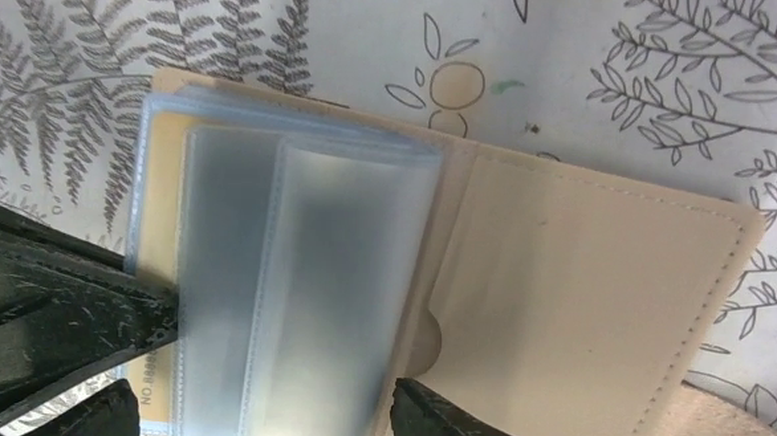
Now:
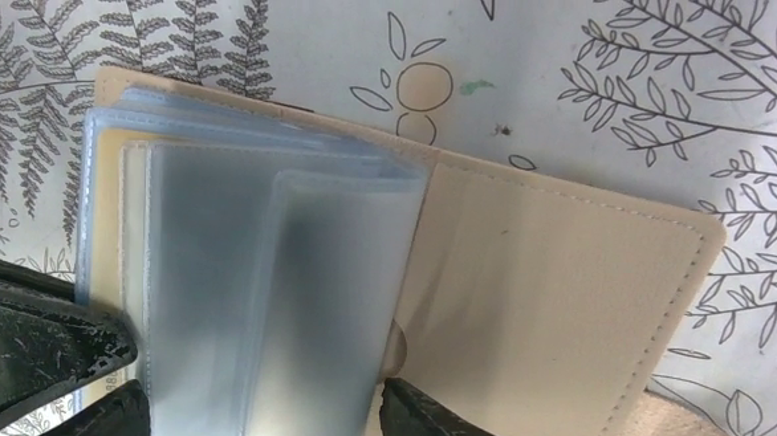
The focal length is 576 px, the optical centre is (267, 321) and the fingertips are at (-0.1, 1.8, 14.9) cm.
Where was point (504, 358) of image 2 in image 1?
[535, 347]
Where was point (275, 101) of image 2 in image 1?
[312, 97]
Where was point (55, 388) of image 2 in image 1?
[115, 356]
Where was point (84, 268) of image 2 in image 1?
[135, 246]
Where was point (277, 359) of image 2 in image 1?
[290, 334]
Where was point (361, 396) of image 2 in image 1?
[374, 375]
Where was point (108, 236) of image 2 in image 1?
[161, 213]
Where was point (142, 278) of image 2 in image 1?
[183, 256]
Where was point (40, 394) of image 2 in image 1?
[102, 360]
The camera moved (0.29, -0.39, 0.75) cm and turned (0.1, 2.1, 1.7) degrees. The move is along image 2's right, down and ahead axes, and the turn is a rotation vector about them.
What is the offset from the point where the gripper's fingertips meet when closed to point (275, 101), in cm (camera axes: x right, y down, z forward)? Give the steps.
Same point in image 1: (312, 97)
Lens distortion: small
Without the rotation = (312, 97) rotated by (-0.1, -2.1, -1.7) degrees = (284, 98)
Parallax in x = 284 - 275 = 9 px, too small to triangulate
Depth ~ 14.9 cm
Right of the camera = (x - centre x) * depth / focal length = (275 - 267) * 14.9 / 576 = 0.2 cm
Down from the camera = (y - centre y) * depth / focal length = (101 - 321) * 14.9 / 576 = -5.7 cm
From the fingertips = (right, down, depth) - fingertips = (0.2, -5.7, 14.9) - (-0.1, 1.8, 14.9) = (0.3, -7.5, 0.0) cm
Would closing now pinch that exact spot? no
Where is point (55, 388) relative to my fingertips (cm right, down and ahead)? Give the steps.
Same point in image 1: (115, 356)
Lens distortion: too large to triangulate
Depth ~ 13.6 cm
Right of the camera = (x - centre x) * depth / focal length = (55 - 267) * 13.6 / 576 = -5.0 cm
Down from the camera = (y - centre y) * depth / focal length = (388 - 321) * 13.6 / 576 = 1.6 cm
From the fingertips = (right, down, depth) - fingertips = (-5.0, 1.6, 13.6) - (-0.1, 1.8, 14.9) = (-4.9, -0.2, -1.3) cm
Would closing now pinch that exact spot? maybe
